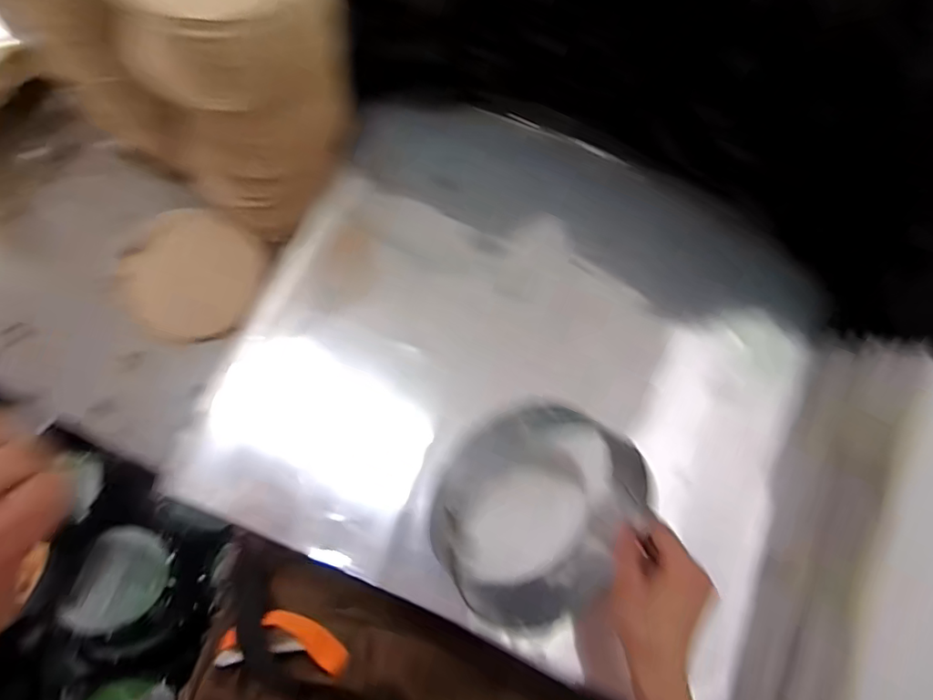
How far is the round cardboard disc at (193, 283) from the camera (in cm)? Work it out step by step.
Edge pixels: (224, 217), (154, 334)
True size ≈ 14.7 cm
Size in pixels = √((224 − 154)² + (334 − 217)²) = 136 px
Focal length ≈ 540 px
Depth = focal length × true size ÷ size in pixels = 540 × 14.7 ÷ 136 = 58.4 cm
